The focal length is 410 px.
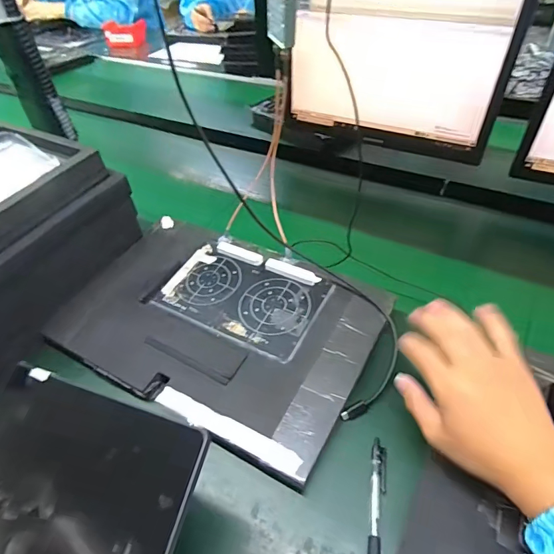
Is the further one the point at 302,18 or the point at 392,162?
the point at 392,162

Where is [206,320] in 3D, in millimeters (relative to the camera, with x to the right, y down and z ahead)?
(-90, 55, 509)

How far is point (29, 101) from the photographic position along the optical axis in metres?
0.594

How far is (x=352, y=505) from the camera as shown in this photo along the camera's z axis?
383 millimetres

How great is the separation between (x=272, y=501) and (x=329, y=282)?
0.266 metres

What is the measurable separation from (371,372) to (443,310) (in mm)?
114

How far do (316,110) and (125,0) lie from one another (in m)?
1.276

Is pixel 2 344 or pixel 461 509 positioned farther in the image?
pixel 2 344

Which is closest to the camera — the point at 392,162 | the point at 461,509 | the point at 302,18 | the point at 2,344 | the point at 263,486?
the point at 461,509

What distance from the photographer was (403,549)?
14.02 inches

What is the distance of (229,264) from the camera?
0.573 meters

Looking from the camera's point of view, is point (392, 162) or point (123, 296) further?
point (392, 162)

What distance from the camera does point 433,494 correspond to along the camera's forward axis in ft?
1.245

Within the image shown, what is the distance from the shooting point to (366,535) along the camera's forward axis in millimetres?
364

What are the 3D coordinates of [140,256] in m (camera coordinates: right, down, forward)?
(-0.201, -0.030, 0.590)

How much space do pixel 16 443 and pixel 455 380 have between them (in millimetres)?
394

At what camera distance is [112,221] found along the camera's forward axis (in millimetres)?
559

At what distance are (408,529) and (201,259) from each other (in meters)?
0.404

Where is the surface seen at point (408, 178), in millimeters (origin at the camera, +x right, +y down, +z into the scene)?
(249, -186, 784)

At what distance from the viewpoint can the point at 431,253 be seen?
0.771 m

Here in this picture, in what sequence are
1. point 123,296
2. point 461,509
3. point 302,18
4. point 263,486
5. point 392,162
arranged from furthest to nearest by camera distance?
point 392,162 → point 302,18 → point 123,296 → point 263,486 → point 461,509

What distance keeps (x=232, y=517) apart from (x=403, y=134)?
2.090 ft

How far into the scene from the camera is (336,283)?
53.5cm
